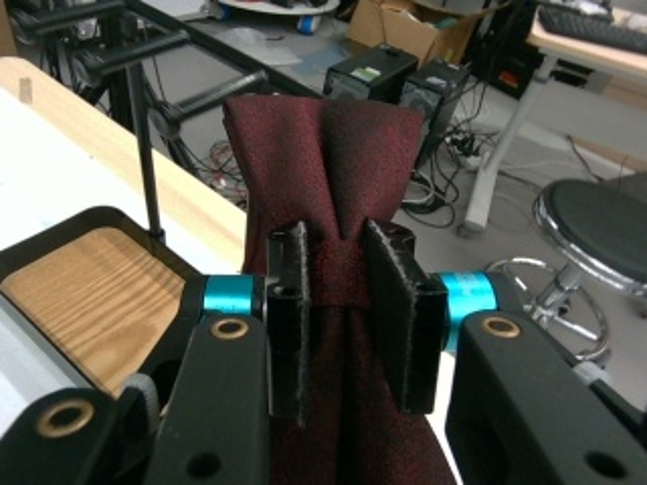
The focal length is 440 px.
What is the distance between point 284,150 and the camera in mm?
130

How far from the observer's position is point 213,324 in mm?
69

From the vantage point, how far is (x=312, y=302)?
0.353 feet

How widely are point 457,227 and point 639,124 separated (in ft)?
2.078

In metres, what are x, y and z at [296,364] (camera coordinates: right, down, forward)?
(-0.005, 0.022, 0.079)

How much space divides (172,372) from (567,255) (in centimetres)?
95.8

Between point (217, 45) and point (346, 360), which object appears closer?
point (346, 360)

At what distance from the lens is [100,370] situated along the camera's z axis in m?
0.251

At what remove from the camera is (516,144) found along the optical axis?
2.100 metres

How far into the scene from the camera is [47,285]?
284mm

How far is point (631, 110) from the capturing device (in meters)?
1.445

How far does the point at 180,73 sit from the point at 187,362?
2.220m

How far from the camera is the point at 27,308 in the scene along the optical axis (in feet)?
0.882

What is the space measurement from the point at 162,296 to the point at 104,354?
55 mm

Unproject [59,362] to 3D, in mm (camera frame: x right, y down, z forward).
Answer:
(-156, 71, 248)

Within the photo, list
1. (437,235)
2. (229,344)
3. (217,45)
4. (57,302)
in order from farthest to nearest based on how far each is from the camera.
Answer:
(437,235) → (57,302) → (217,45) → (229,344)
